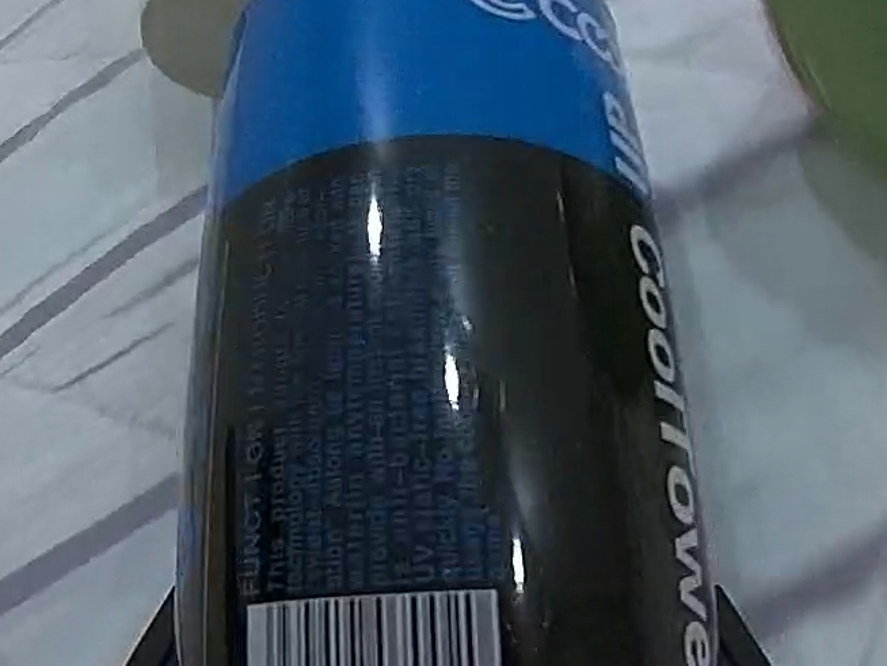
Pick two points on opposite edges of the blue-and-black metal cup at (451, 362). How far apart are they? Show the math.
True size ≈ 5.9 cm
Edge pixels: (190, 371), (677, 356)
Apparent size = √((677 - 190)² + (371 - 356)²) = 487 px
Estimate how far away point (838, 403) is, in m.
0.121
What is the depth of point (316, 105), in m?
0.100
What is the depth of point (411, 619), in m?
0.077
